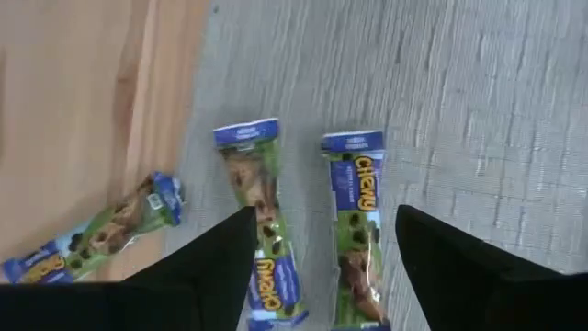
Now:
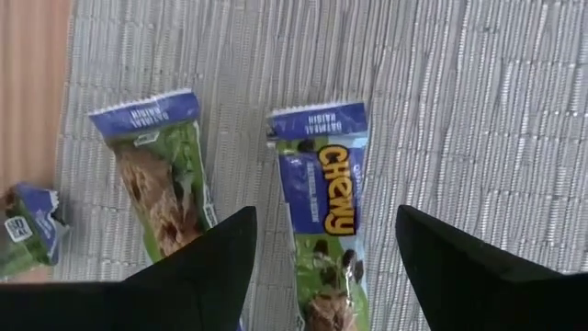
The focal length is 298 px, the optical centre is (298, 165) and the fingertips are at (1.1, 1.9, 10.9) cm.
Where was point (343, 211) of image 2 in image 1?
[369, 196]
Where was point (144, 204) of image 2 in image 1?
[244, 187]
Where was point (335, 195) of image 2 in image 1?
[364, 186]
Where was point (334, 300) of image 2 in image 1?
[362, 251]
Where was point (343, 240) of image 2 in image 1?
[368, 214]
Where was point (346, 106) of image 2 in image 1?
[371, 133]
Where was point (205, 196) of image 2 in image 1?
[278, 185]
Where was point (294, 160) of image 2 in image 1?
[339, 164]
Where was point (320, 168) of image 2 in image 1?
[355, 170]
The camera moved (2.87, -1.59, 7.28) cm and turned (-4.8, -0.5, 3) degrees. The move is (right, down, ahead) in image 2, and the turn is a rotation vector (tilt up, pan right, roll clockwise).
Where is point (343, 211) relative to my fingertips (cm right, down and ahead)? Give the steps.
In image 1: (369, 196)
Lens distortion: small
With the camera's turn undone = (369, 196) rotated by (4.8, 0.5, -3) degrees = (372, 167)
Shift in y = 167 - 211 = -44 px
Pixels from centre = 167 - 165 = 2 px
Depth = (focal length * move down - pixels from centre * move ahead) / shift = (298 * (-1.59) - 2 * 7.28) / (-44) = (-473.82 - 14.56) / (-44) = -488.38 / (-44) = 11.1 cm
Right of the camera = (x - centre x) * depth / focal length = (343 - 298) * 11.1 / 298 = 1.7 cm
Down from the camera = (y - centre y) * depth / focal length = (211 - 165) * 11.1 / 298 = 1.7 cm
From the fingertips = (right, down, depth) - fingertips = (1.7, 1.7, 11.1) - (1.1, 1.9, 10.9) = (0.6, -0.2, 0.2) cm
Would the fingertips close on that exact spot? yes
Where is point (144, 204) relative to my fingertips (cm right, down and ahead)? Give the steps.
In image 1: (244, 187)
Lens distortion: small
With the camera's turn undone = (244, 187) rotated by (4.8, 0.5, -3) degrees = (247, 165)
Shift in x = 247 - 144 = 103 px
Pixels from centre = 247 - 298 = -51 px
Depth = (focal length * move right - pixels from centre * move ahead) / shift = (298 * 2.87 - (-51) * 7.28) / 103 = (855.26 - (-371.28)) / 103 = 1226.54 / 103 = 11.9 cm
Right of the camera = (x - centre x) * depth / focal length = (144 - 298) * 11.9 / 298 = -6.1 cm
Down from the camera = (y - centre y) * depth / focal length = (204 - 165) * 11.9 / 298 = 1.6 cm
From the fingertips = (right, down, depth) - fingertips = (-6.1, 1.6, 11.9) - (1.1, 1.9, 10.9) = (-7.2, -0.3, 1.0) cm
Would the fingertips close on that exact spot? no
